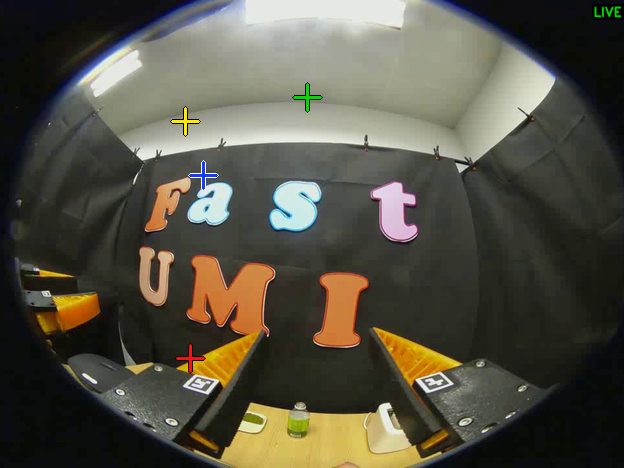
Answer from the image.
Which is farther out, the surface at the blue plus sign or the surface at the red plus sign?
surface at the blue plus sign

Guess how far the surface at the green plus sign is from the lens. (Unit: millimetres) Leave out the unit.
2482

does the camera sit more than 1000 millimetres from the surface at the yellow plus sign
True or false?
true

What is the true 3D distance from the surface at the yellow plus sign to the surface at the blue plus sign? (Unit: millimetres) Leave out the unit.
2562

